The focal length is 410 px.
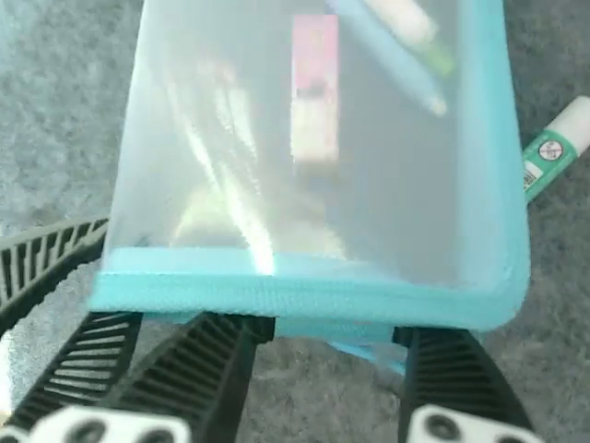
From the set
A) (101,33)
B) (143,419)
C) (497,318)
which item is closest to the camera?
(143,419)

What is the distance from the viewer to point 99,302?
12.0 cm

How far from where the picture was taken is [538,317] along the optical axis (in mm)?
223

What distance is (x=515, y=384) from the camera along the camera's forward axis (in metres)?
0.231

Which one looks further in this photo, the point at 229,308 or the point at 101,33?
the point at 101,33

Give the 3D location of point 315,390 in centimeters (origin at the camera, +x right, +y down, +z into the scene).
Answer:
(0.7, 9.4, 23.3)

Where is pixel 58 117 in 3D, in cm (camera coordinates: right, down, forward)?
(-12.2, -5.2, 20.8)

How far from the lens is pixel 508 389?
0.086 metres

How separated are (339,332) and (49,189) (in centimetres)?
18.0

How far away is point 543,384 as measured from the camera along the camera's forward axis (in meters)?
0.230

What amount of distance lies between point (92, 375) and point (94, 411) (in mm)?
58

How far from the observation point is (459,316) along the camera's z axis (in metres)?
0.105

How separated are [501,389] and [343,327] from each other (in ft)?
0.134

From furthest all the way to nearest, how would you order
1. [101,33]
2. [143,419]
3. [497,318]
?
1. [101,33]
2. [497,318]
3. [143,419]

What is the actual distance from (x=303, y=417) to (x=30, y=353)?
15.7 centimetres

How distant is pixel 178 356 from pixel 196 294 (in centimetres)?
2.1

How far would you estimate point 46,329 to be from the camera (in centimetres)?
23.0

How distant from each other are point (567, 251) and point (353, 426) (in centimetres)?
14.9

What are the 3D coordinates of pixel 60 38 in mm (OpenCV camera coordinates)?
(-117, -89, 201)

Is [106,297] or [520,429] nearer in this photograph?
[520,429]

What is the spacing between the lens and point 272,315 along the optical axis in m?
0.108

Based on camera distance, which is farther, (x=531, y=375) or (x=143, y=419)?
(x=531, y=375)

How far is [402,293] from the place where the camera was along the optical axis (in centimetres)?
10.6
